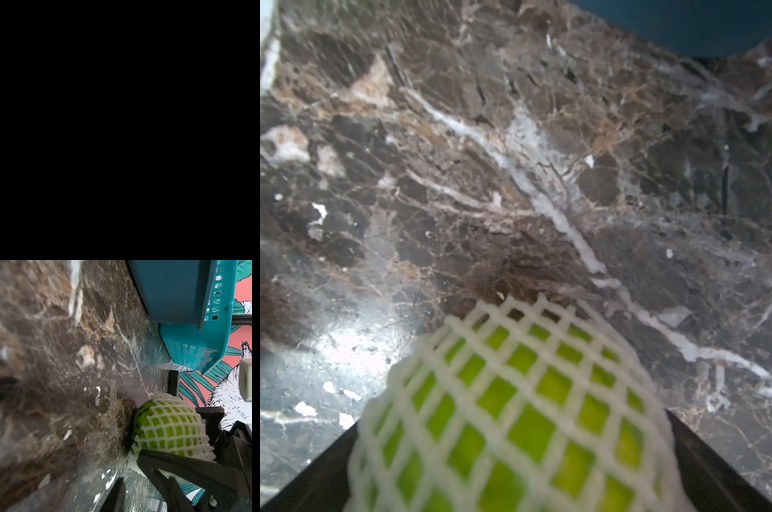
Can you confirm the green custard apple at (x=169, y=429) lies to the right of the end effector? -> yes
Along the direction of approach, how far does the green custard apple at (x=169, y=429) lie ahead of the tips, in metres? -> ~0.055 meters
